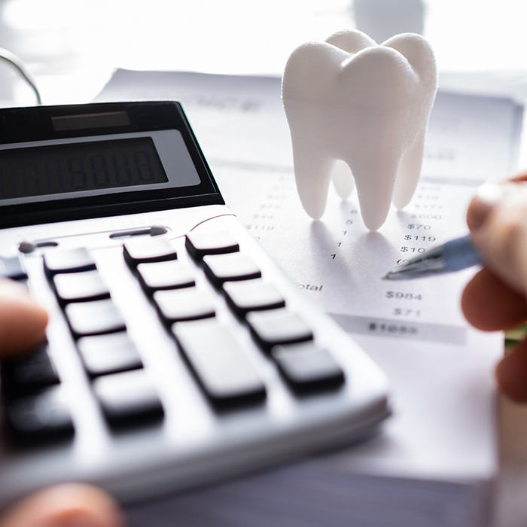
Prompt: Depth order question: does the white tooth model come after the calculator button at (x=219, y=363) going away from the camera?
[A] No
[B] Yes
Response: B

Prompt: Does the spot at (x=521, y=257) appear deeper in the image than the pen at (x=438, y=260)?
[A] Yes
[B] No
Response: B

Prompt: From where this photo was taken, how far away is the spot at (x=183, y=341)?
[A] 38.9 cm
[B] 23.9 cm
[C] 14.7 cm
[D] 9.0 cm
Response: B

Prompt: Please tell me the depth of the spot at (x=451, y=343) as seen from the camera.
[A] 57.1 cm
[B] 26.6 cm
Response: B

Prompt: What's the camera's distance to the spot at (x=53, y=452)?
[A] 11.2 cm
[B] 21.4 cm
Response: B

